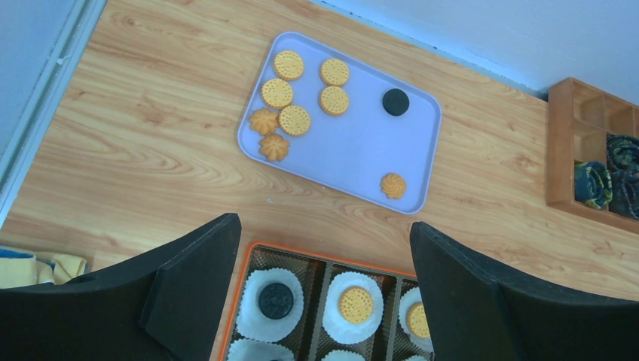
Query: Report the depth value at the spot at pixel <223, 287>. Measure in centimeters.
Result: 12.8 cm
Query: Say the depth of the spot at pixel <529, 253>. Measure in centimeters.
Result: 58.0 cm
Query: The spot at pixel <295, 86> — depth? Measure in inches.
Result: 19.9 in
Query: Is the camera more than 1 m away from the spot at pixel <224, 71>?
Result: no
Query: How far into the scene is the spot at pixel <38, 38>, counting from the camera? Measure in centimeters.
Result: 43.7 cm
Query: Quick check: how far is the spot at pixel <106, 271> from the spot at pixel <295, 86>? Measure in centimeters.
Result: 45.8 cm
